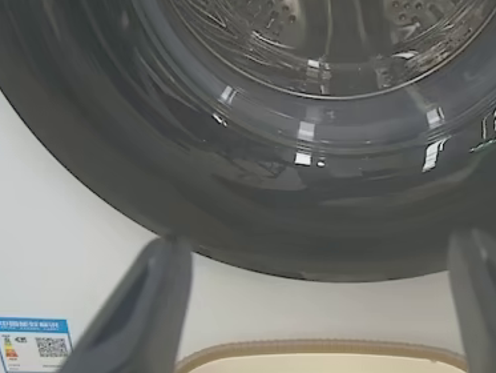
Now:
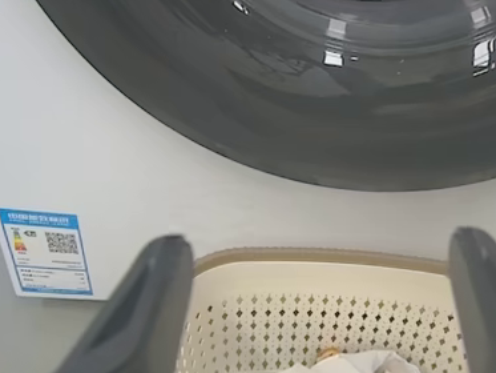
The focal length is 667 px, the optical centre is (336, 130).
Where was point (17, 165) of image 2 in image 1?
[7, 271]
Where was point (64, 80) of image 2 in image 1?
[52, 190]
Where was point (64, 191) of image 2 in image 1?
[53, 295]
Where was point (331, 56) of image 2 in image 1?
[301, 157]
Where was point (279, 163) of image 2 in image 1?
[260, 258]
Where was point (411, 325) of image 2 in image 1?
out of view
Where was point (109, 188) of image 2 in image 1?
[97, 291]
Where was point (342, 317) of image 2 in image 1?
out of view
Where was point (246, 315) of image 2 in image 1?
out of view
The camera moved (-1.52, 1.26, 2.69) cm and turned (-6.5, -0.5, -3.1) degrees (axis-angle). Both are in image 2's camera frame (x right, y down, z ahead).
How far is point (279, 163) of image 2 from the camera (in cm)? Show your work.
Match in image 1: (260, 258)
Lens distortion: small
With the camera's turn undone = (260, 258) rotated by (6.5, 0.5, 3.1) degrees = (262, 177)
Parallax in x = 262 - 279 = -17 px
Pixels from centre = 262 - 336 = -74 px
Depth = (focal length * move right - pixels from centre * move ahead) / parallax = (667 * (-1.52) - (-74) * 2.69) / (-17) = (-1013.84 - (-199.06)) / (-17) = -814.78 / (-17) = 47.9 cm
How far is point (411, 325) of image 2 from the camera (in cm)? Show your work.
Match in image 1: out of view, so can't triangulate
Depth by eye ≈ 58.5 cm
